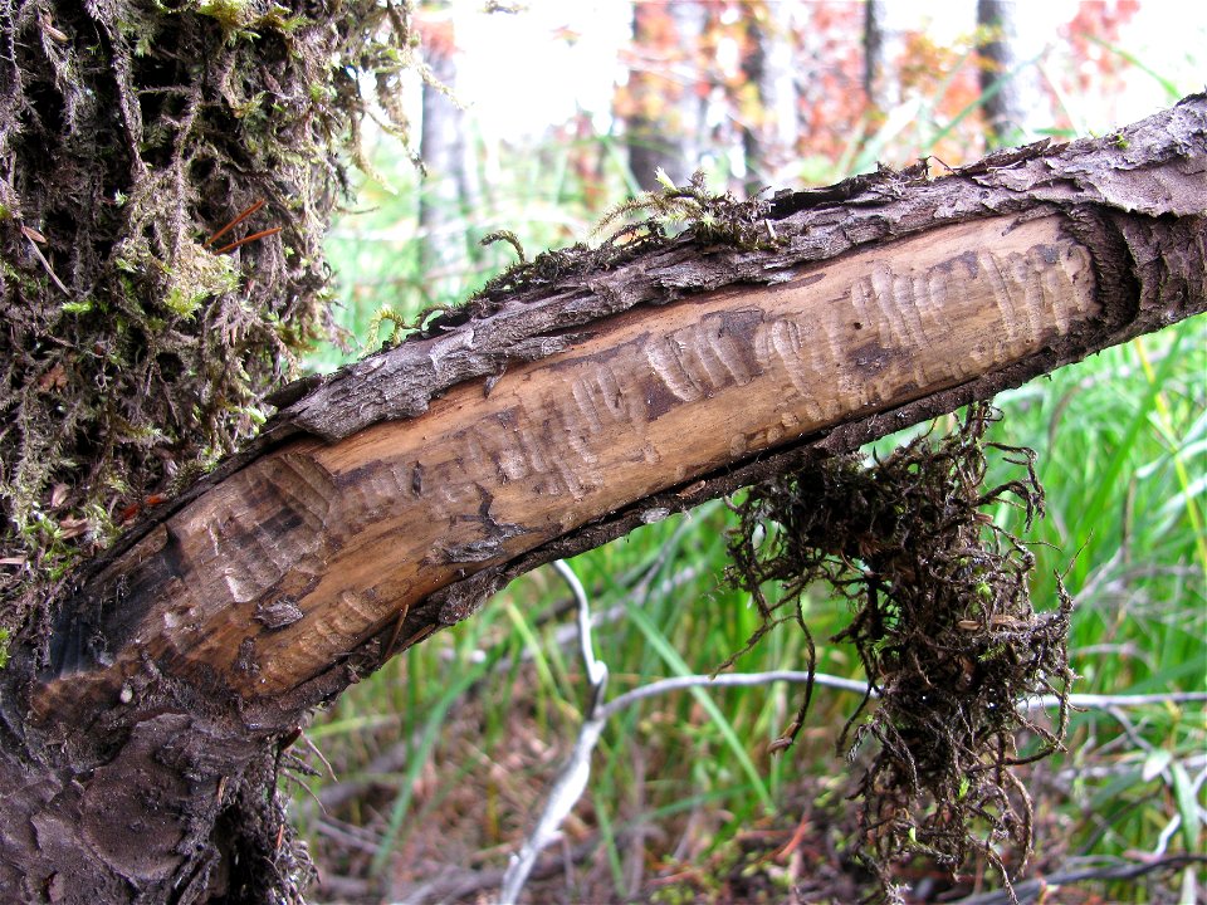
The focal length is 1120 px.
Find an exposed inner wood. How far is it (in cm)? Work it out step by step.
Pixel: (573, 450)
Edge pixels: (38, 699), (1079, 246)
Size in pixels = √((1079 - 38)² + (699 - 246)²) = 1135 px
Actual size ≈ 30.0 cm
Depth = focal length × actual size / size in pixels = 1120 × 30.0 / 1135 = 29.6 cm
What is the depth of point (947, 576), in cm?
34.2
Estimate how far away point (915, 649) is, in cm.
34.7
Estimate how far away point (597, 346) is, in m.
0.297
